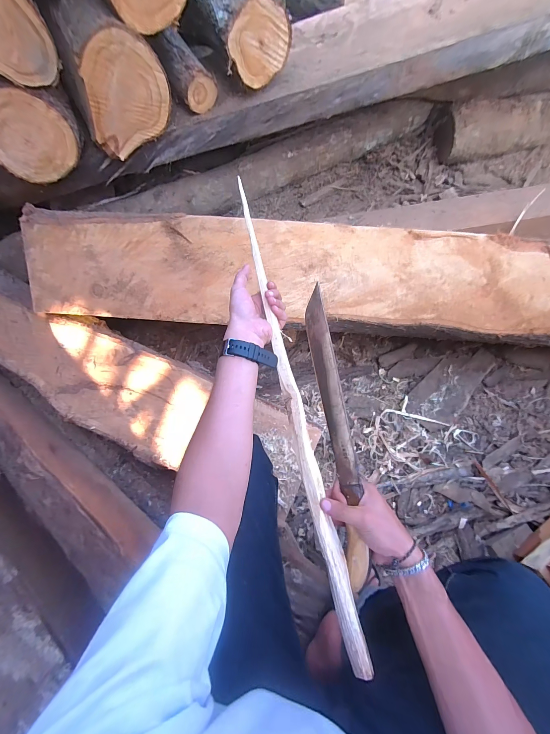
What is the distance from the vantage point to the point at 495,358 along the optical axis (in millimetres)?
965

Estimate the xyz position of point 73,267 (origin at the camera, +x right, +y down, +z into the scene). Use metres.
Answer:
(-0.559, -0.276, 0.786)

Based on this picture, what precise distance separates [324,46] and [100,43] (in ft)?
2.112

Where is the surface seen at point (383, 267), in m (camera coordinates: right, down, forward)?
(0.283, -0.258, 0.740)

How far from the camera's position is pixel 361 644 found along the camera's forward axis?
0.341m

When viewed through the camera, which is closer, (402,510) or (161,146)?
(402,510)

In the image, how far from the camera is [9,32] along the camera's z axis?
610 millimetres

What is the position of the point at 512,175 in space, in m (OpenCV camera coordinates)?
(1.002, -0.811, 1.199)

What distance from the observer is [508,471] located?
0.830m

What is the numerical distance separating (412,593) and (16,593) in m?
0.738

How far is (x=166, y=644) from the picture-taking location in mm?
206

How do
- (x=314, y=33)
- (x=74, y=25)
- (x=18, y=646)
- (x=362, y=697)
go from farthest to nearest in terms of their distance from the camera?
(x=314, y=33), (x=74, y=25), (x=18, y=646), (x=362, y=697)

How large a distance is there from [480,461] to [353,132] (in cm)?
134.1

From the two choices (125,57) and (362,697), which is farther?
(125,57)

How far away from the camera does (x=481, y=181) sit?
47.84 inches

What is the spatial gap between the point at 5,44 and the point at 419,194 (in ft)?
4.410

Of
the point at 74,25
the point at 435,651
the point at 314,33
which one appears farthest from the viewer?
the point at 314,33

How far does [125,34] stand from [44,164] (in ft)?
1.264

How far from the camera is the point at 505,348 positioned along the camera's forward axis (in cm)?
96.6

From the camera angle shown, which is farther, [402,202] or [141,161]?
[402,202]

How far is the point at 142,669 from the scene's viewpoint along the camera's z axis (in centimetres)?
19.0

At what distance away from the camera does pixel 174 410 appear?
76.8 cm

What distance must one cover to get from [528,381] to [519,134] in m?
1.027
